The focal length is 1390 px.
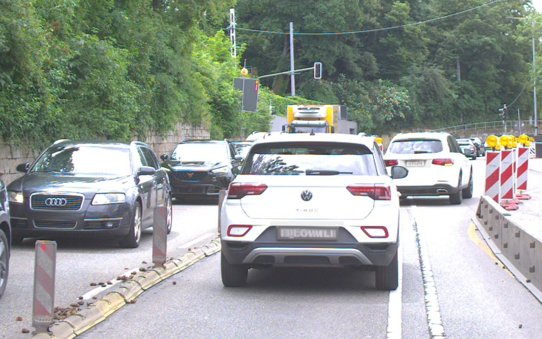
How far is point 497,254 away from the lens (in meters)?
18.1

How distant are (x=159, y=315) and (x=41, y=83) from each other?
52.3ft

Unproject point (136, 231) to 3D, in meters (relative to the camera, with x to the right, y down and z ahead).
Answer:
(-1.77, 0.81, 18.29)

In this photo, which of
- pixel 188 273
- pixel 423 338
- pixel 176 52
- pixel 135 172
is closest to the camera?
pixel 423 338

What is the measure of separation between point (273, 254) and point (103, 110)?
2316 cm

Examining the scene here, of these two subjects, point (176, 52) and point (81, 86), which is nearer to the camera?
point (81, 86)

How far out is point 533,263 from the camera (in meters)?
15.1

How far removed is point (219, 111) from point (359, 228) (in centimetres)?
4323

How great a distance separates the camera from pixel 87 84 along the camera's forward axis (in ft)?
104

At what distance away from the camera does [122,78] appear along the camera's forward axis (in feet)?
119

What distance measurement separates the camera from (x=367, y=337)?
10.8m

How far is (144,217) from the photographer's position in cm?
1854

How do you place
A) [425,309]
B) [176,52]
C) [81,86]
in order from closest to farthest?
[425,309]
[81,86]
[176,52]

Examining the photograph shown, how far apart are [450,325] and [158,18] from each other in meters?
37.6

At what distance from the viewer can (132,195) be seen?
60.7ft

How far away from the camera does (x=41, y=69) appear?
1008 inches

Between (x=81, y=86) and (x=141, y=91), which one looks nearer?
(x=81, y=86)

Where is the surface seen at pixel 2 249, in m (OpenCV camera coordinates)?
(-2.34, 0.70, 12.13)

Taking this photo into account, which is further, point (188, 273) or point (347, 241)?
point (188, 273)

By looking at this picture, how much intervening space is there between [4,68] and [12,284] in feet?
41.6

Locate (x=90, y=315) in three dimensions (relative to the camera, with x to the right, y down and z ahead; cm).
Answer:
(-147, 118, 1133)

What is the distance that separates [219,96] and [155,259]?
39.7 meters

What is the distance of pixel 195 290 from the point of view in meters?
13.8
